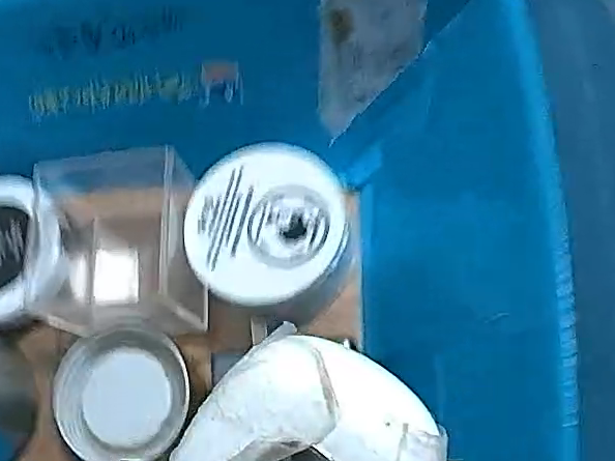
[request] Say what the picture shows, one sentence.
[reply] A blurry close-up view into a blue plastic bin holding a few round items and a clear, box-shaped plastic piece.
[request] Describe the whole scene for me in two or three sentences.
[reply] The camera looks down into a blue plastic container with a brownish bottom. Inside are a clear, box-shaped plastic piece, round white-topped items with dark markings, and a round grey piece with a pale centre. A scuffed white curved object comes in at the bottom edge, and the image is somewhat blurry.
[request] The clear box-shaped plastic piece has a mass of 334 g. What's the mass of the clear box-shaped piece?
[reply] 334 g
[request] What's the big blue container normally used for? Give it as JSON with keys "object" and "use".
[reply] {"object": "blue plastic container", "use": "holding and storing items"}
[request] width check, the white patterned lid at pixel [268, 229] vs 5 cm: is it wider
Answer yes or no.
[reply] Yes.
